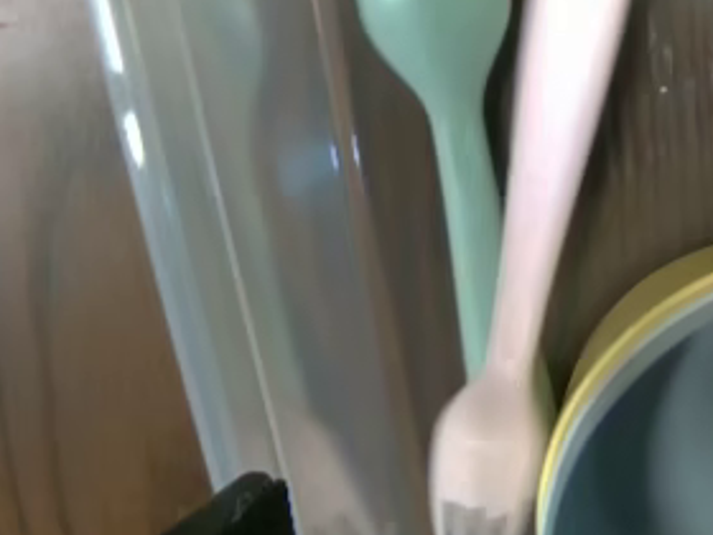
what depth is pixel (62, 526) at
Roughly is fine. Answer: About 25 centimeters from the camera.
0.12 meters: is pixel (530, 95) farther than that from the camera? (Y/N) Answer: Y
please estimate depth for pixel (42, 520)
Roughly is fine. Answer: About 25 centimeters from the camera.
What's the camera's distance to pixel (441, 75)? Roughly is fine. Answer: Pixel (441, 75) sits about 19 centimeters away.
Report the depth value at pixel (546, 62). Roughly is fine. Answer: Around 18 centimeters.
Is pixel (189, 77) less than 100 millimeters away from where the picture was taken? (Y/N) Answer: N
